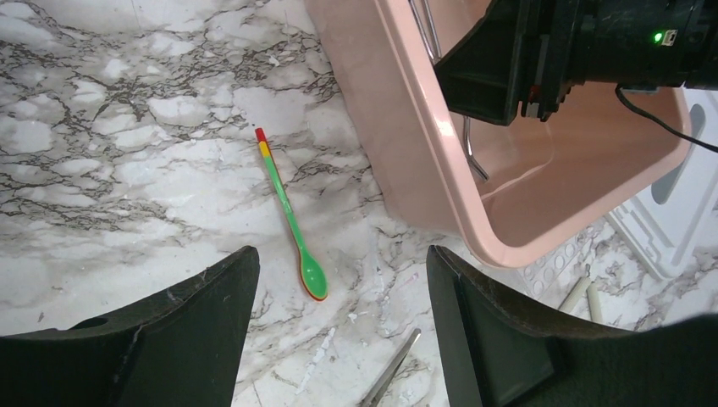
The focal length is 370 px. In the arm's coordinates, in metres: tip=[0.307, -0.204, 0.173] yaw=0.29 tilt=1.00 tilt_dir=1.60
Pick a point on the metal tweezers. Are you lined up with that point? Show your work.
Metal tweezers: pixel (392, 368)
Where the gripper would land if it went straight down: (278, 246)
Gap right in the picture ~ 0.104 m
Gap up in the picture ~ -0.110 m
Picture right, in the arm's axes = (cos(yaw), sin(yaw)) = (cos(0.29), sin(0.29)) = (0.958, 0.286)
Picture up, in the arm's axes = (-sin(yaw), cos(yaw)) = (-0.286, 0.958)
Move = gap right * picture right + gap up * picture up = 0.104 * (0.958, 0.286) + (-0.110) * (-0.286, 0.958) = (0.131, -0.076) m
Goal = tip + move = (0.307, -0.204) + (0.131, -0.076) = (0.438, -0.280) m
Length of the move = sqrt(0.131**2 + (-0.076)**2) = 0.151 m
Lined up (within 0.02 m)? 0.151 >= 0.02, so no
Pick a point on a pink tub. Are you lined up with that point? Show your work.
Pink tub: pixel (566, 165)
Where the gripper would land if it went straight down: (278, 246)
Gap right in the picture ~ 0.243 m
Gap up in the picture ~ 0.070 m
Picture right, in the arm's axes = (cos(yaw), sin(yaw)) = (cos(0.29), sin(0.29)) = (0.958, 0.286)
Picture up, in the arm's axes = (-sin(yaw), cos(yaw)) = (-0.286, 0.958)
Move = gap right * picture right + gap up * picture up = 0.243 * (0.958, 0.286) + 0.070 * (-0.286, 0.958) = (0.213, 0.137) m
Goal = tip + move = (0.307, -0.204) + (0.213, 0.137) = (0.520, -0.067) m
Length of the move = sqrt(0.213**2 + 0.137**2) = 0.253 m
Lined up (within 0.02 m)? 0.253 >= 0.02, so no
